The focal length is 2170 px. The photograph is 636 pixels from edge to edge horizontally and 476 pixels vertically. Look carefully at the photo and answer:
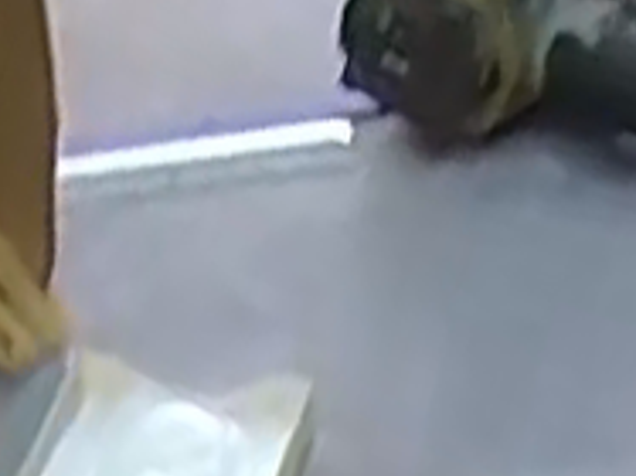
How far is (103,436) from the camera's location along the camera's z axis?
626 millimetres

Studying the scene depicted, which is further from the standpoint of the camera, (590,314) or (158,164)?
(158,164)

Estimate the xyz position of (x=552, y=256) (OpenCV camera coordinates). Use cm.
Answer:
(7.5, 0.6, 69.8)

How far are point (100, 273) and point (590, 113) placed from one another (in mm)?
172

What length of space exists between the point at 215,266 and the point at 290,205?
0.153ft

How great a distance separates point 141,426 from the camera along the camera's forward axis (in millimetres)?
631

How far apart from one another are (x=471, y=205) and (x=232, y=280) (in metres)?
0.091

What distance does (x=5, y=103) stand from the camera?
654 millimetres

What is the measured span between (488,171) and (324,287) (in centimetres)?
8.5

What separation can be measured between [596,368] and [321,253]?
105mm

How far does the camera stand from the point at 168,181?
74.2 centimetres

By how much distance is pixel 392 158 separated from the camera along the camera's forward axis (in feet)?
2.461

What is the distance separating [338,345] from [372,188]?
0.301 ft

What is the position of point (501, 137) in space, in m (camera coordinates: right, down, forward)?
(0.062, -0.034, 0.737)

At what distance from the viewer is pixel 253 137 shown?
765mm

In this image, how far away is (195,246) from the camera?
710mm

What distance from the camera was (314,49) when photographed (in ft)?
2.752

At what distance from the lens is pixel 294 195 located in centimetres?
73.8

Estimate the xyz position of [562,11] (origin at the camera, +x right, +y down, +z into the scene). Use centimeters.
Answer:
(8.2, -7.5, 72.4)
